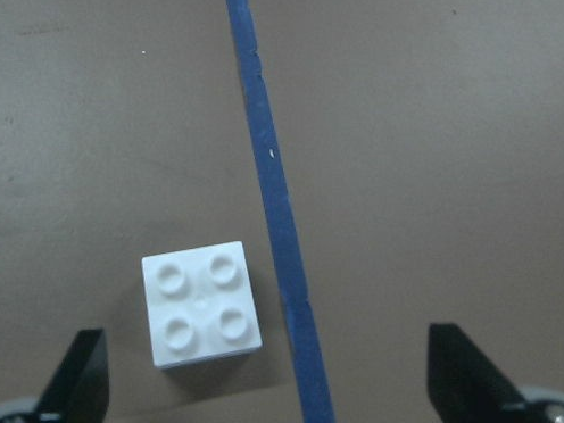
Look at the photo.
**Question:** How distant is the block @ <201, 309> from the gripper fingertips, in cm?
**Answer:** I'd put it at 2 cm.

